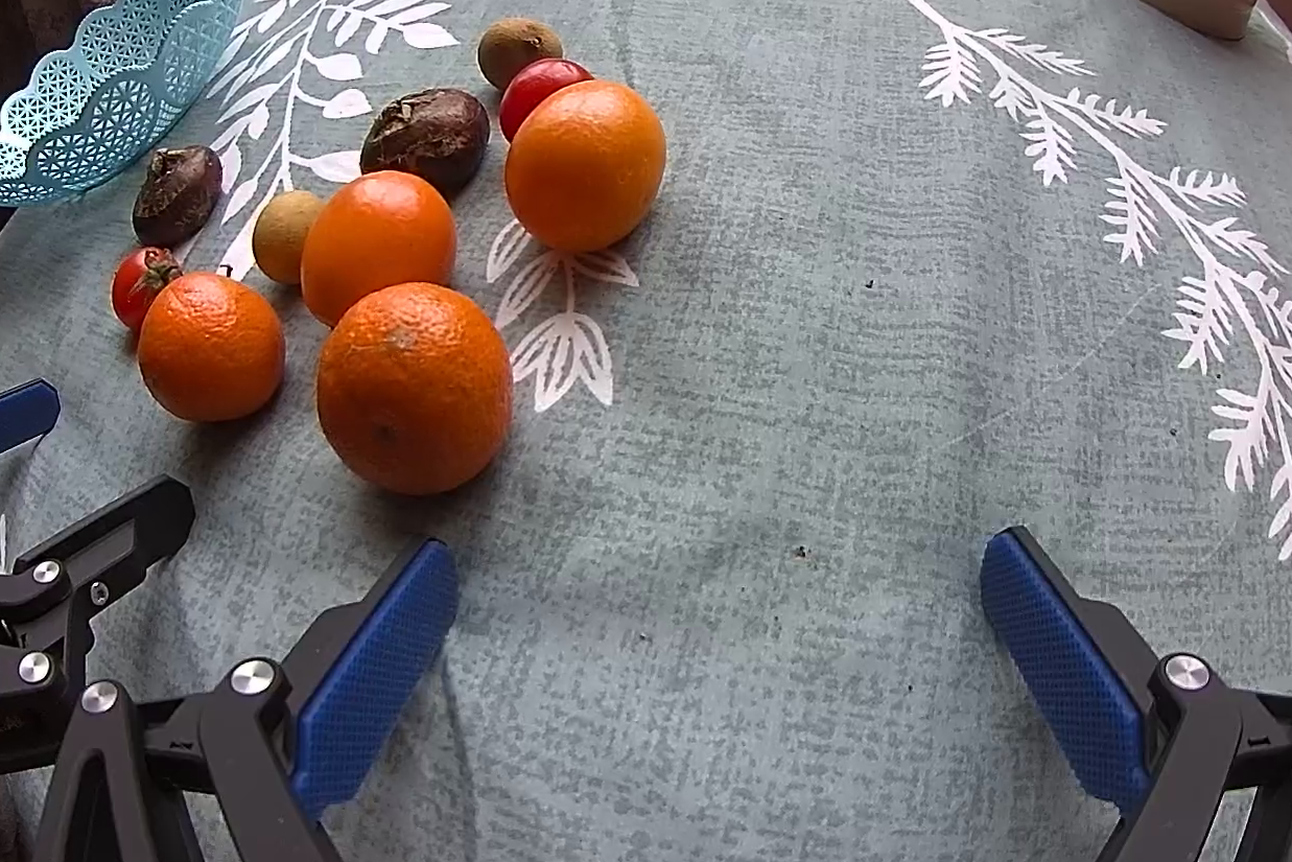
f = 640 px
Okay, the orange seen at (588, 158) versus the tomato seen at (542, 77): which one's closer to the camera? The orange
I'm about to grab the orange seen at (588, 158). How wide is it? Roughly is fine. 4 cm
